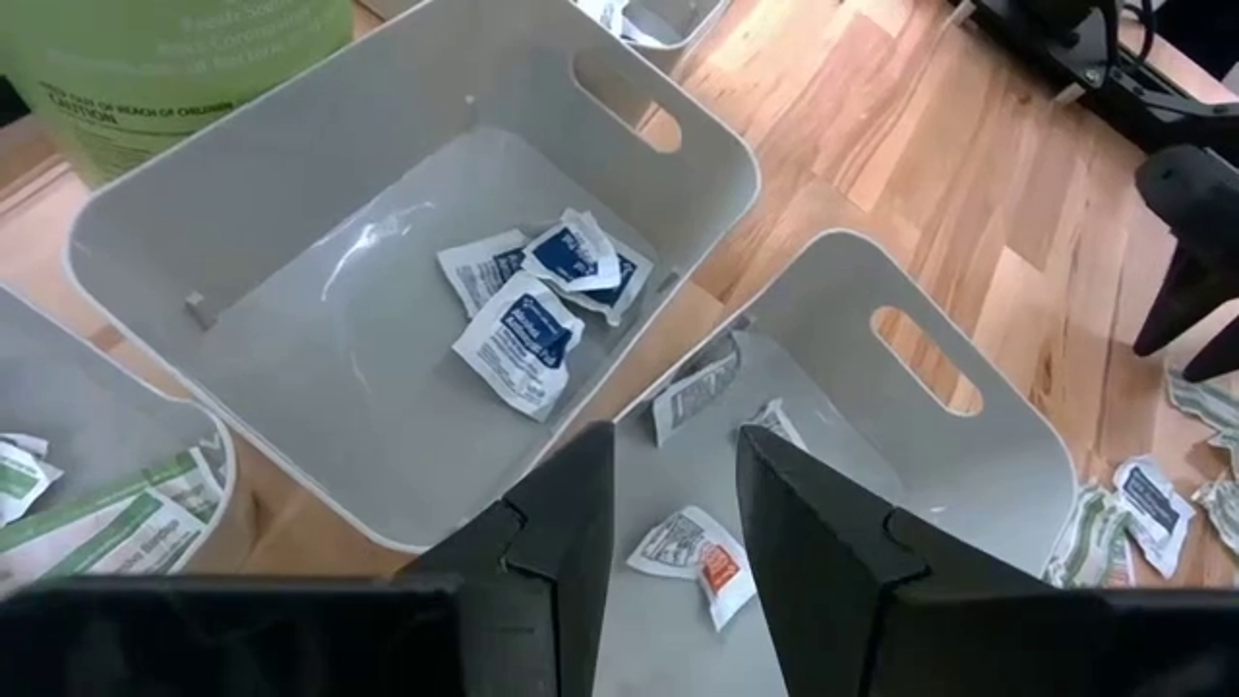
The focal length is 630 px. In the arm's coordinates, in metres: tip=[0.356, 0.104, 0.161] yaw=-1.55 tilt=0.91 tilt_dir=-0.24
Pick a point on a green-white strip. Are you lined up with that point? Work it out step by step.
Green-white strip: pixel (53, 519)
Going straight down, the gripper lands at: (525, 590)
Gap right in the image ≈ -0.151 m
Gap up in the image ≈ 0.012 m
Image right, in the arm's axes = (cos(yaw), sin(yaw)) = (cos(-1.55), sin(-1.55)) = (0.021, -1.000)
Image up, in the arm's axes = (-sin(yaw), cos(yaw)) = (1.000, 0.021)
Move = gap right · image right + gap up · image up = -0.151 · (0.021, -1.000) + 0.012 · (1.000, 0.021) = (0.009, 0.151) m
Target = tip + move = (0.356, 0.104) + (0.009, 0.151) = (0.365, 0.255) m
Length of the move = √(0.009² + 0.151²) = 0.151 m
Lined up (within 0.02 m)? 0.151 ≥ 0.02, so no
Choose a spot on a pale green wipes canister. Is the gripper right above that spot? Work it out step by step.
Pale green wipes canister: pixel (126, 68)
Going straight down, the gripper lands at: (525, 590)
Gap right in the image ≈ -0.137 m
Gap up in the image ≈ 0.112 m
Image right, in the arm's axes = (cos(yaw), sin(yaw)) = (cos(-1.55), sin(-1.55)) = (0.021, -1.000)
Image up, in the arm's axes = (-sin(yaw), cos(yaw)) = (1.000, 0.021)
Move = gap right · image right + gap up · image up = -0.137 · (0.021, -1.000) + 0.112 · (1.000, 0.021) = (0.109, 0.139) m
Target = tip + move = (0.356, 0.104) + (0.109, 0.139) = (0.465, 0.243) m
Length of the move = √(0.109² + 0.139²) = 0.177 m
Lined up (within 0.02 m)? 0.177 ≥ 0.02, so no
